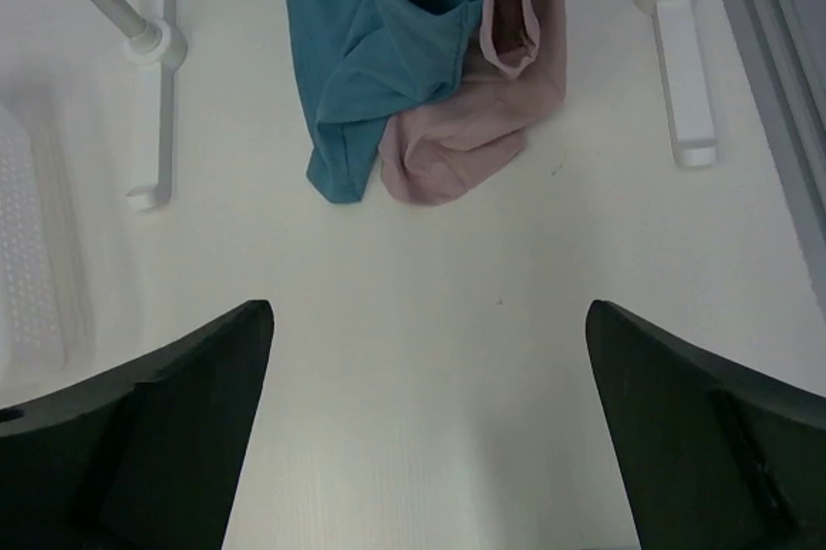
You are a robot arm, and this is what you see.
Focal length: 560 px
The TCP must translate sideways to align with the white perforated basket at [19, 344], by 12.4 inches left.
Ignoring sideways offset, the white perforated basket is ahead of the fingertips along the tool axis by 5.2 inches.
